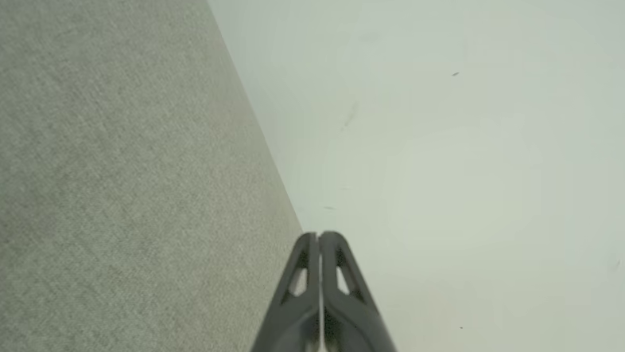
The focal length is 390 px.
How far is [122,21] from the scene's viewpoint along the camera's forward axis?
18.9 centimetres

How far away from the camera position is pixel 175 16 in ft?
0.786

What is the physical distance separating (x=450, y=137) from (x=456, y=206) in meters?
0.134

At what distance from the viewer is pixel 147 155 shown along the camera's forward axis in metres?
0.185

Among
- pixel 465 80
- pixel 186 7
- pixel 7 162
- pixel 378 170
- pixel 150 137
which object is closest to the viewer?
pixel 7 162

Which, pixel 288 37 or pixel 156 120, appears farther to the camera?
pixel 288 37

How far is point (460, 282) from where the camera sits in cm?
76.5

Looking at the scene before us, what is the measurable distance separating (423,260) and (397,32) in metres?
0.426

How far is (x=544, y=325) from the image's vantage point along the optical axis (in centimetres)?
77.1

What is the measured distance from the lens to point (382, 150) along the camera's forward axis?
0.644 meters

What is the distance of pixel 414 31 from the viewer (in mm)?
540

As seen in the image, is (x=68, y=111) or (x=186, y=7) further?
(x=186, y=7)

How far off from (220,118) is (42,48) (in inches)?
5.11

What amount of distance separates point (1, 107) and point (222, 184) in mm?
132

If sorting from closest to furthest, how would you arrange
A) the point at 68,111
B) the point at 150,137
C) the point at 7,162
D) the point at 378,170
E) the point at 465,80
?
the point at 7,162 → the point at 68,111 → the point at 150,137 → the point at 465,80 → the point at 378,170

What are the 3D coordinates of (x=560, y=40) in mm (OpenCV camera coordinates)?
(325, -178, 514)

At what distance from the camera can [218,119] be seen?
0.866 ft

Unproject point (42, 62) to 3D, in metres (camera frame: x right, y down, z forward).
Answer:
(-0.099, -0.042, 0.142)

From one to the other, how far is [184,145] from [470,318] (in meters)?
0.790

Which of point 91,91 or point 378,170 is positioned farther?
point 378,170

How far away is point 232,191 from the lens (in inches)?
10.12

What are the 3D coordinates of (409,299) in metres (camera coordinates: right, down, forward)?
(0.201, 0.257, 0.816)

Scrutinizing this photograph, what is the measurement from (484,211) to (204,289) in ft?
1.912
